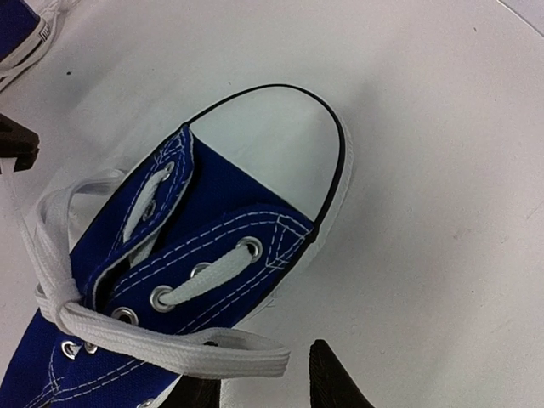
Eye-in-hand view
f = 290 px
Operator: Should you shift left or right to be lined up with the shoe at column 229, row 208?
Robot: left
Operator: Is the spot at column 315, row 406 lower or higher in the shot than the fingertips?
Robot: lower
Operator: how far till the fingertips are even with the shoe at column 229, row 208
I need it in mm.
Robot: 30 millimetres
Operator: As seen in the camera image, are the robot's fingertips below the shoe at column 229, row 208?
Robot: yes
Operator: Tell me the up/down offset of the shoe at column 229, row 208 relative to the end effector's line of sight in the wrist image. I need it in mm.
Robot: up by 41 millimetres
